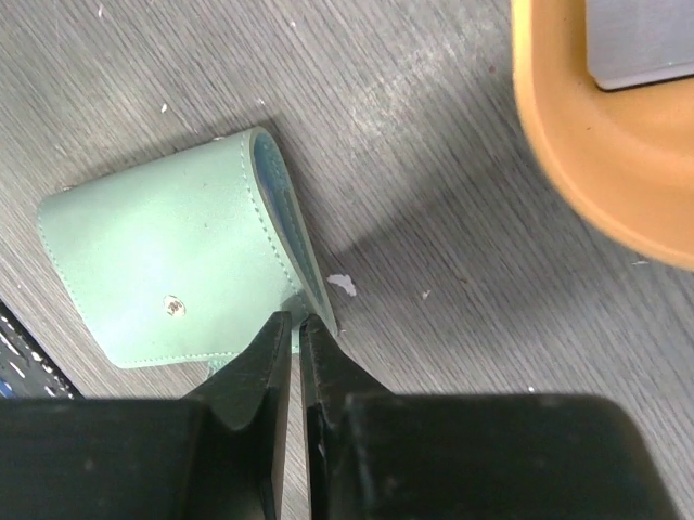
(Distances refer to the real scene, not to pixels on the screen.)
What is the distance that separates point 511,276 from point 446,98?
0.05 metres

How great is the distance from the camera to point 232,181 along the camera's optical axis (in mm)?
130

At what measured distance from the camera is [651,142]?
106mm

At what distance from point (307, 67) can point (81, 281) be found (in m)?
0.11

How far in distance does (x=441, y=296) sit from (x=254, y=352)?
6.6cm

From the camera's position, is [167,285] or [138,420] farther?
[167,285]

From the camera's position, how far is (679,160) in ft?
0.35

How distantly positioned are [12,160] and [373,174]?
15.7 centimetres

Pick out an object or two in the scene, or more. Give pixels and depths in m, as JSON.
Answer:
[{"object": "pale grey credit card", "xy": [672, 37], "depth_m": 0.095}, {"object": "oval orange dish", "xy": [629, 173], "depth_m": 0.099}]

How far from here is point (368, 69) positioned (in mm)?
123

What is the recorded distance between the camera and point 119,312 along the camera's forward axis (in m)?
0.17

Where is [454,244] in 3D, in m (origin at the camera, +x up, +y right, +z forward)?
(0.004, 0.030, 0.137)

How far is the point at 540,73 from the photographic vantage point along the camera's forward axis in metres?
0.08

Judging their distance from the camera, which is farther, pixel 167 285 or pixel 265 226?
pixel 167 285

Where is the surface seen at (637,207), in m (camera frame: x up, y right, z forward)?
(0.009, 0.050, 0.087)

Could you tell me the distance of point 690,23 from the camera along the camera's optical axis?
93 millimetres

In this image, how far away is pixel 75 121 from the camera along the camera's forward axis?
0.16 metres

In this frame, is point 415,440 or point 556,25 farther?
point 556,25
